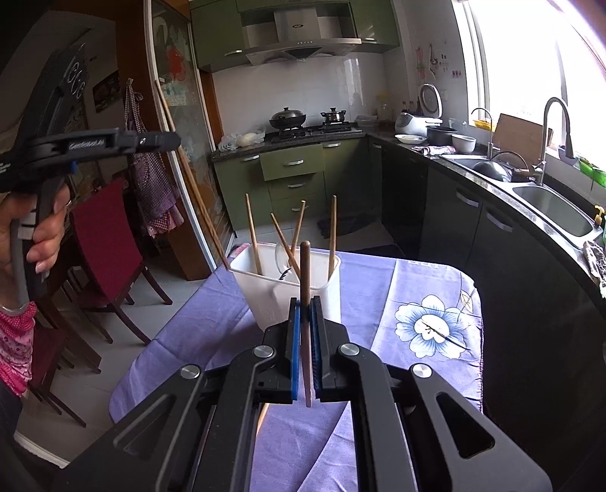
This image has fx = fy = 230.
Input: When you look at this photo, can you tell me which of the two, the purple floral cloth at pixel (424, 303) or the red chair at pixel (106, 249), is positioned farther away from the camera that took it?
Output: The red chair.
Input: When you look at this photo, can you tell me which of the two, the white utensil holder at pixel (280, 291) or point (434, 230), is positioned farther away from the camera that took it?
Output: Point (434, 230).
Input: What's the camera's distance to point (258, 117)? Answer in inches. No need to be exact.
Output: Around 78in.
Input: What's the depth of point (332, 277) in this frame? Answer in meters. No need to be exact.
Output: Around 0.27m.
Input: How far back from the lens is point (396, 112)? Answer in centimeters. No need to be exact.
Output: Around 186cm.
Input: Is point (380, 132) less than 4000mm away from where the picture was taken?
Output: Yes.
